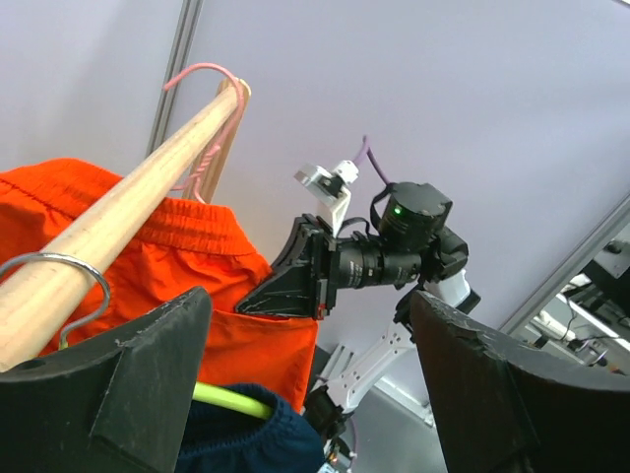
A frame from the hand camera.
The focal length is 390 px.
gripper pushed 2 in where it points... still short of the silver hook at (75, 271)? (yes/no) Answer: No
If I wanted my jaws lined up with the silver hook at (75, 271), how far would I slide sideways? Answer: Roughly 4.5 in to the left.
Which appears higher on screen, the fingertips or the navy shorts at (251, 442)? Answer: The fingertips are higher in the image.
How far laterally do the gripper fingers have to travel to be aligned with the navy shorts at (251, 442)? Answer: Looks like 1.7 in to the left.
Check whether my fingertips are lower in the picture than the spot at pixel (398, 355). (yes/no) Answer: No.
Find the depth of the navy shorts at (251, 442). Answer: It's about 10.7 in away.
